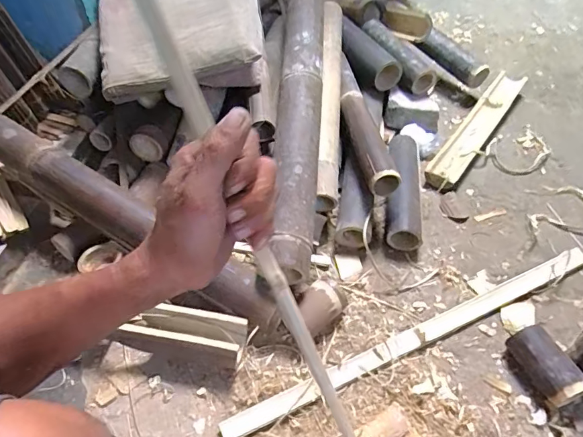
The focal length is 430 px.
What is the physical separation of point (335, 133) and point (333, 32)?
0.960ft

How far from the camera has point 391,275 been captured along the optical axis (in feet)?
2.564

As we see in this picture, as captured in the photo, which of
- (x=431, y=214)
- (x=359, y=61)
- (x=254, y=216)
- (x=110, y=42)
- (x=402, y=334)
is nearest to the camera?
(x=254, y=216)

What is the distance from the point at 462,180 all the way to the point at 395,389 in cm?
46.8

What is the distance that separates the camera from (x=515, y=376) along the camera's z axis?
673 mm

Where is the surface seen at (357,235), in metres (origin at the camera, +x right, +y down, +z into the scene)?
(0.122, 0.032, 0.810)

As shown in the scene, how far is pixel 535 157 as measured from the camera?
96.3 cm

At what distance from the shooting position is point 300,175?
718 mm

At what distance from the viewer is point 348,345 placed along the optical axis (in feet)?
2.302

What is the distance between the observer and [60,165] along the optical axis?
729 mm

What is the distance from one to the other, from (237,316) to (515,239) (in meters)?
0.536

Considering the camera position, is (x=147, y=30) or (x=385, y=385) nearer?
(x=385, y=385)

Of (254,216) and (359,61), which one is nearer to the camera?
(254,216)

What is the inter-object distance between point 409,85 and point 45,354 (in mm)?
915

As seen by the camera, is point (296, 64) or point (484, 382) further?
point (296, 64)

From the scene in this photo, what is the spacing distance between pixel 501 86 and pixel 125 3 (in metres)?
0.876

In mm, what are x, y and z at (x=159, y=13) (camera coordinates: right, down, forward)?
(-247, -383, 792)

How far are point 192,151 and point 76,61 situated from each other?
736 millimetres

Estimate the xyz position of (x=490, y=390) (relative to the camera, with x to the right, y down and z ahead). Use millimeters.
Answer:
(292, 254, 660)

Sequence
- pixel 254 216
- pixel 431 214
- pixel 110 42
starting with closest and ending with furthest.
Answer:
1. pixel 254 216
2. pixel 110 42
3. pixel 431 214

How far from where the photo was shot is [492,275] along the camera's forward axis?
784 mm

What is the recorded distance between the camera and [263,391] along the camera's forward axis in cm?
65.3

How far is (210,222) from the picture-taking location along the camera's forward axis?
27.8 cm
